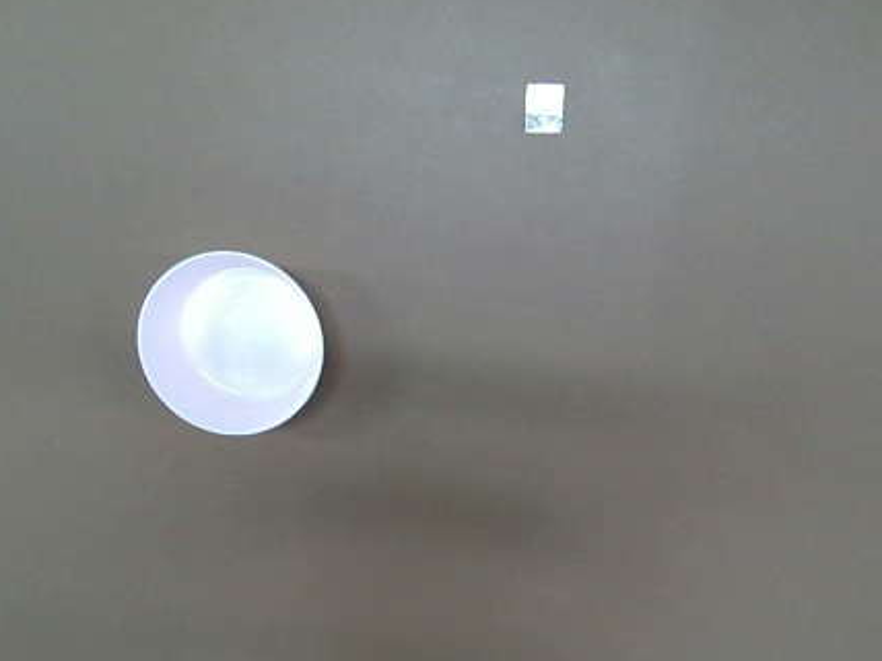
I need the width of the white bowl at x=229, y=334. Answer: 12.2 cm or so.
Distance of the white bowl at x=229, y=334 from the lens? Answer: I'd estimate 55.7 cm.
